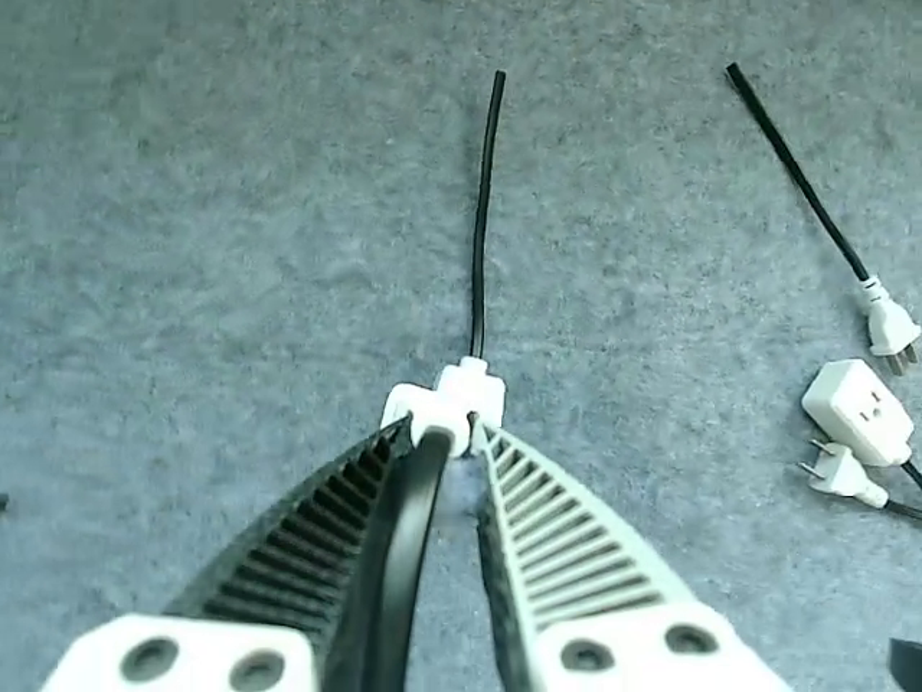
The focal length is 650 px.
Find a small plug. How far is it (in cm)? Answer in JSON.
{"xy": [895, 332], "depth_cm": 32.6}
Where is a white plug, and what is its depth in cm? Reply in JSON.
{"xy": [846, 400], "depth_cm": 30.2}
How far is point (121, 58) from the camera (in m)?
0.27
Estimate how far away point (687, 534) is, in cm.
30.0
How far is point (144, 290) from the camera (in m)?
0.26
